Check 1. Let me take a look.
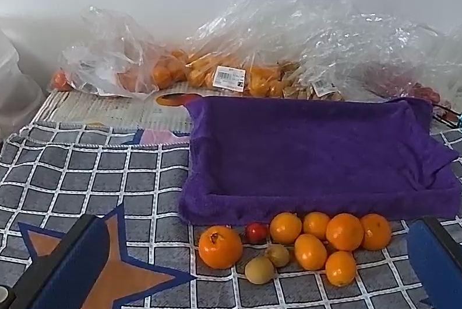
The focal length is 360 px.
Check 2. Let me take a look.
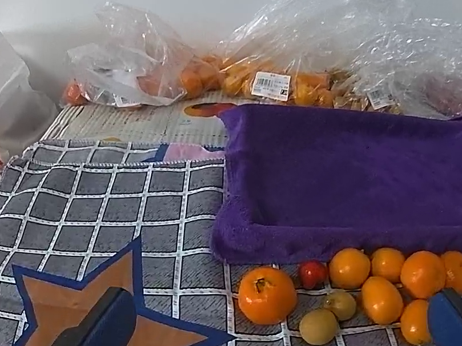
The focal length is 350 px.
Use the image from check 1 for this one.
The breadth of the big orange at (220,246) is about 1.7 in.
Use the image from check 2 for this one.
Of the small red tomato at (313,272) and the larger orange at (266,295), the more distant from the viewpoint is the small red tomato.
